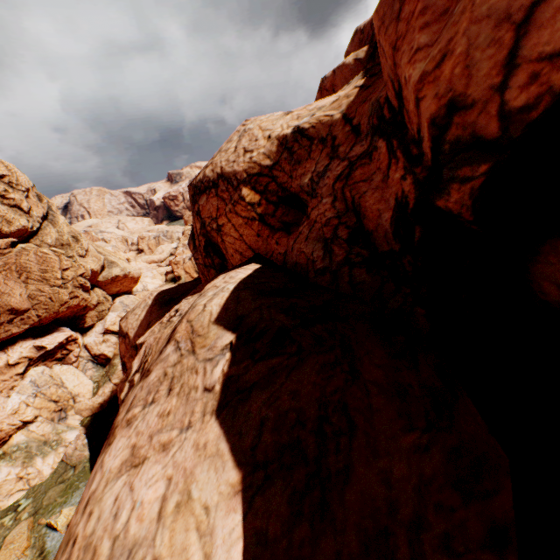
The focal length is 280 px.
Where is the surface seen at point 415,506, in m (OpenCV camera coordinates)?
(1.83, 3.07, 3.80)

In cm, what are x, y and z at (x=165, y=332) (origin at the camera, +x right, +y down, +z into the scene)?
(-469, 217, 1149)

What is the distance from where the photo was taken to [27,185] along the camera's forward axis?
112 ft

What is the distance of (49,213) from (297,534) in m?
48.3

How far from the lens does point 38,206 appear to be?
35938mm

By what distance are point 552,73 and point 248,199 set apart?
983 centimetres

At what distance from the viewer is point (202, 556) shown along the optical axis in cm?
418

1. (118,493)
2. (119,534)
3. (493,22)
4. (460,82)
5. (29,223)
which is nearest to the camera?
(493,22)

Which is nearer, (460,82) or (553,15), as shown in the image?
(553,15)

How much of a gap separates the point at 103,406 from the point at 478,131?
41736 millimetres

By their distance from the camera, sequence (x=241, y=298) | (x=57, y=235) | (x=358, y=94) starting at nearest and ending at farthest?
(x=241, y=298)
(x=358, y=94)
(x=57, y=235)

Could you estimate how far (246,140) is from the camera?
13281mm

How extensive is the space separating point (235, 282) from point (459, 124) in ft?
24.3

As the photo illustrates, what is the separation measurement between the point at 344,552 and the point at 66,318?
46.4 m

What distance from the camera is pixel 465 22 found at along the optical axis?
4320mm

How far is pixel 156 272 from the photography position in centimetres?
5484

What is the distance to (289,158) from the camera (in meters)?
11.3

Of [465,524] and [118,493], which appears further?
[118,493]

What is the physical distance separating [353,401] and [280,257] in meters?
7.75

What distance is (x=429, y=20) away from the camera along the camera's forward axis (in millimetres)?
4934

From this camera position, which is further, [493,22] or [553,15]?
[493,22]

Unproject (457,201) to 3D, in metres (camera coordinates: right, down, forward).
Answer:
(3.69, -1.63, 5.83)

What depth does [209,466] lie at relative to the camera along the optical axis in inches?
203
